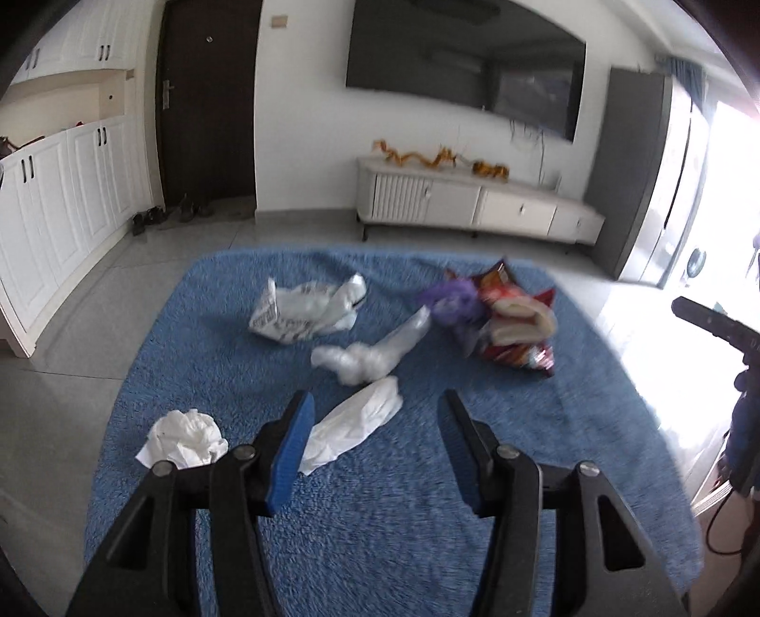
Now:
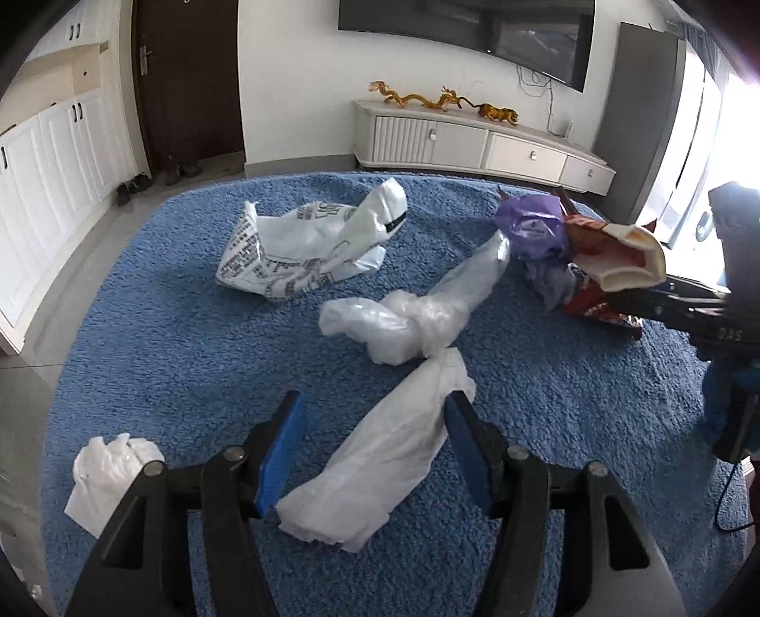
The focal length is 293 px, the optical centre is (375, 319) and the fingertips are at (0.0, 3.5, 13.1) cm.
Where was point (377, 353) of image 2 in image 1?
[341, 378]
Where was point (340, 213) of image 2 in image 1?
[328, 291]
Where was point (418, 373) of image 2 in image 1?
[362, 387]
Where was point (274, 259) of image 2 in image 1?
[286, 318]
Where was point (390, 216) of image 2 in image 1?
[354, 298]
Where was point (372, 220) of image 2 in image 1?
[344, 301]
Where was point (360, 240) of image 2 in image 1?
[337, 312]
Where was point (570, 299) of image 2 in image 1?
[485, 348]
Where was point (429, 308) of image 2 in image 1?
[371, 354]
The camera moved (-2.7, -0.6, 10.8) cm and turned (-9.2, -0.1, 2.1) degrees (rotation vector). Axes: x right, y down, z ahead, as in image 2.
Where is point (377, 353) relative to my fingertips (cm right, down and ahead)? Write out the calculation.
Same point in image 1: (341, 378)
Lens distortion: small
With the camera's turn undone = (341, 378) rotated by (9.2, 0.1, -2.1) degrees = (343, 331)
Parallax in x = 343 - 377 = -34 px
Pixels from centre = 343 - 375 = -32 px
Depth = (focal length · move right - pixels from centre · move ahead) / parallax = (293 · (-2.7) - (-32) · 10.8) / (-34) = (-791.1 - (-345.6)) / (-34) = -445.5 / (-34) = 13.1 cm
Right of the camera = (x - centre x) · depth / focal length = (377 - 375) · 13.1 / 293 = 0.1 cm
Down from the camera = (y - centre y) · depth / focal length = (353 - 319) · 13.1 / 293 = 1.5 cm
Offset = (right, down, depth) - fingertips = (0.1, 1.5, 13.1) - (0.0, 3.5, 13.1) = (0.1, -2.0, 0.0) cm
Would the fingertips close on that exact spot? no
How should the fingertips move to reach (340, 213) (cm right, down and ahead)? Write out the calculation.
Same point in image 1: (328, 291)
Lens distortion: too large to triangulate
Depth by eye ≈ 16.0 cm
Right of the camera ≈ -2.0 cm
Down from the camera ≈ -6.2 cm
Offset = (right, down, depth) - fingertips = (-2.0, -6.2, 16.0) - (0.0, 3.5, 13.1) = (-2.0, -9.7, 2.9) cm
Would the fingertips close on that exact spot? no
